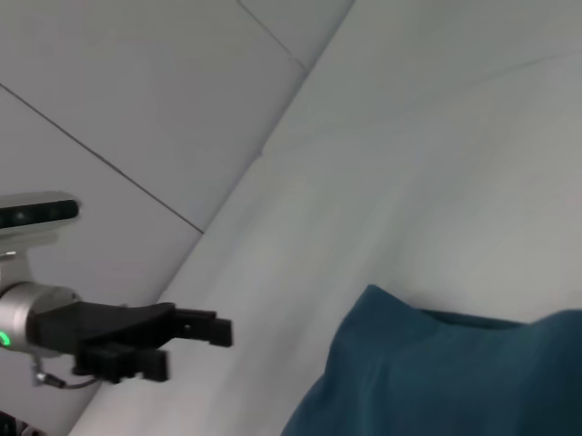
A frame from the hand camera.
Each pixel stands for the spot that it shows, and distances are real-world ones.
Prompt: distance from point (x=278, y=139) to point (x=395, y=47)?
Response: about 26.6 cm

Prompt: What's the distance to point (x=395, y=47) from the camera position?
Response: about 81.2 cm

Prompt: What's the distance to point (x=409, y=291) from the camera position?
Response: about 44.3 cm

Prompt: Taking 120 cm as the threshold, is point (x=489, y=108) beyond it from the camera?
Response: no

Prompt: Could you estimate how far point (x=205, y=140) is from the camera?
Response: about 98.4 cm

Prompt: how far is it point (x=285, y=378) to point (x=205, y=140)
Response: about 58.2 cm

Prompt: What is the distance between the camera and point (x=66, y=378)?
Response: about 87.4 cm

